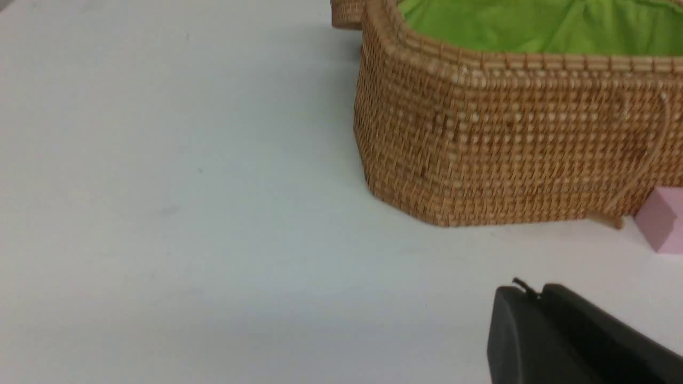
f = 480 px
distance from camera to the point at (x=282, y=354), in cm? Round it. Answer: 24 cm
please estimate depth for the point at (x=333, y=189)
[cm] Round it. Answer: 35 cm
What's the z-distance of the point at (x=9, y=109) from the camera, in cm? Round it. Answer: 39 cm
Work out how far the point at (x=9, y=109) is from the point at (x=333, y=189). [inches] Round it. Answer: 11 in
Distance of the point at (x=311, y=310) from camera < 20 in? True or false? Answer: true
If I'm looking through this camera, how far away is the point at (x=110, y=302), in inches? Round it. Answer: 10 in
